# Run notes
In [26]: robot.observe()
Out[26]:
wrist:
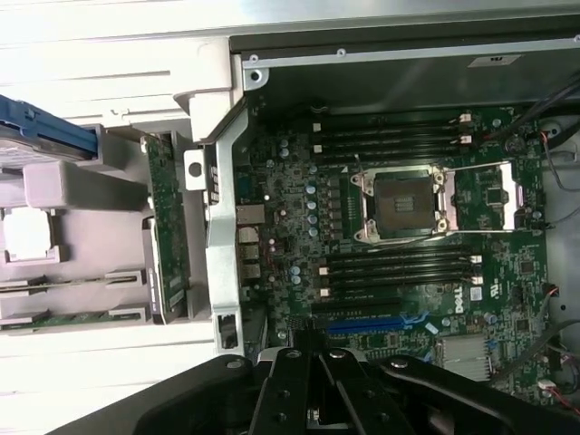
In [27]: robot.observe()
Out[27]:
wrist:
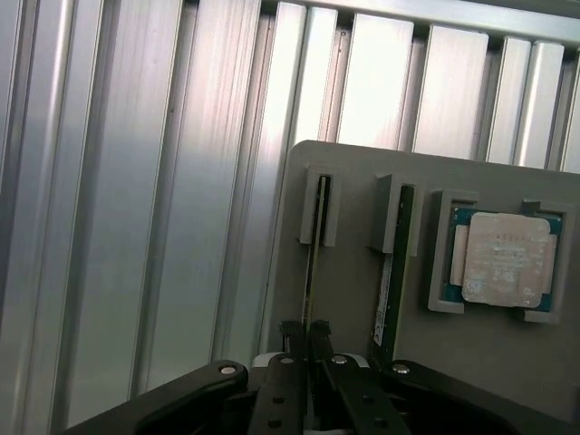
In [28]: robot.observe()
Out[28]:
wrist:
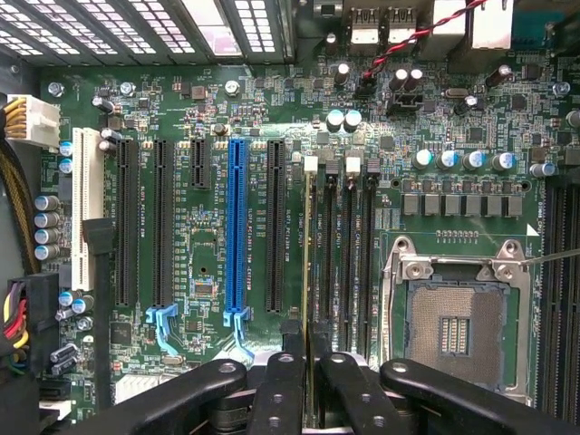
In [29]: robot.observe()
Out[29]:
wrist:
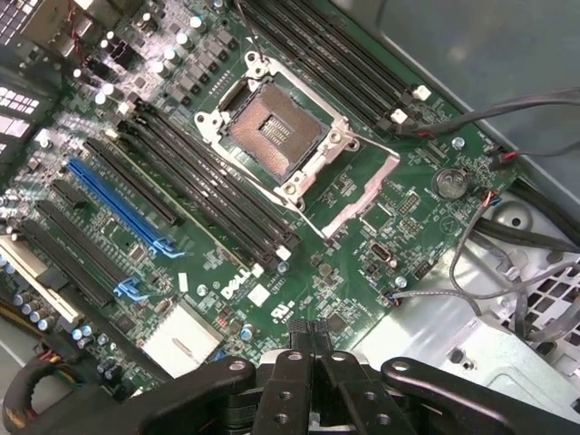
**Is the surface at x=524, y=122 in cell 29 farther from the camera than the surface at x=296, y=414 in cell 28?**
Yes

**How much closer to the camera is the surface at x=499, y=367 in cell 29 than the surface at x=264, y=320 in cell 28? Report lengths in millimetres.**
32 mm

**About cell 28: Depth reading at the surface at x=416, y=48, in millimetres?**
179 mm

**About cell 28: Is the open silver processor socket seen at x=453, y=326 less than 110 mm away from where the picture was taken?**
No

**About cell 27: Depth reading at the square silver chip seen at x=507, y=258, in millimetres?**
163 mm

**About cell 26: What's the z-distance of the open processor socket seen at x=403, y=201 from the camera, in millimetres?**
354 mm

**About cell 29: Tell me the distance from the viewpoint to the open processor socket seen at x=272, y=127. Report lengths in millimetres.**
251 mm

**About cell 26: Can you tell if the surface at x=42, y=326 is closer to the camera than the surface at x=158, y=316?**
No

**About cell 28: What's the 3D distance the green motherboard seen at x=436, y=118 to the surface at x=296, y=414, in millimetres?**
165 mm

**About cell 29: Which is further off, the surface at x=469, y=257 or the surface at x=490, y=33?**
The surface at x=469, y=257

